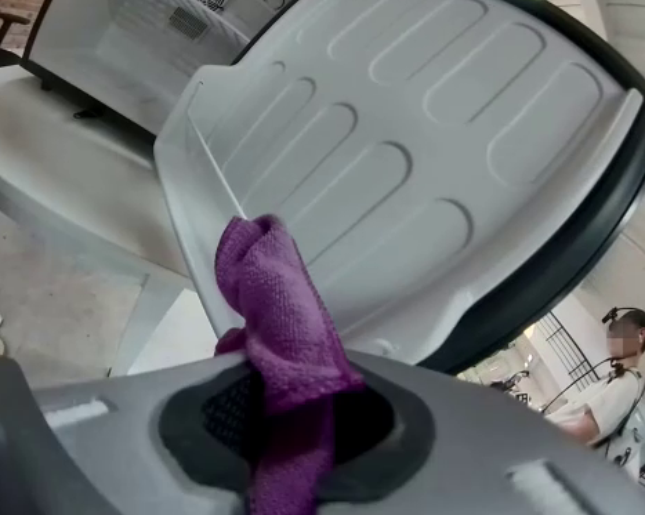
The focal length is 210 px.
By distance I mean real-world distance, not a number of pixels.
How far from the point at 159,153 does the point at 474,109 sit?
0.30m

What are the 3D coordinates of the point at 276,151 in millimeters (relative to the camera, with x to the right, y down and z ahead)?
(-41, -100, 179)

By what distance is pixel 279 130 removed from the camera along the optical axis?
17.8 centimetres

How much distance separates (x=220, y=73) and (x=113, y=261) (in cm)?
24.0

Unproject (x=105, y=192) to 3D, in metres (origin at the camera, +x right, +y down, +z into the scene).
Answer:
(-0.253, -0.075, 0.165)

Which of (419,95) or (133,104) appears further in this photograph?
(133,104)

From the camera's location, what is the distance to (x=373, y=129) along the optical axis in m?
0.14

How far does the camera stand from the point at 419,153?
13.3 cm

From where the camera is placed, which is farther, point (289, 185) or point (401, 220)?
point (289, 185)

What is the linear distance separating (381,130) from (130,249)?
26.5 cm

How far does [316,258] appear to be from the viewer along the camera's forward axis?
16.6 centimetres

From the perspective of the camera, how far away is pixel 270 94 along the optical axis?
0.596 ft

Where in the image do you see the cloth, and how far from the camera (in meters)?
(275, 311), 0.092 meters

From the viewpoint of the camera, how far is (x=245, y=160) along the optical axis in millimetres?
194

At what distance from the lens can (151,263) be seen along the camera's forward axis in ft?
0.60

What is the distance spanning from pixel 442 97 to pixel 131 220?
32.7cm

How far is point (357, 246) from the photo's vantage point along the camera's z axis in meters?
0.15

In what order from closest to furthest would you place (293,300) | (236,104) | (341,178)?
(293,300)
(341,178)
(236,104)
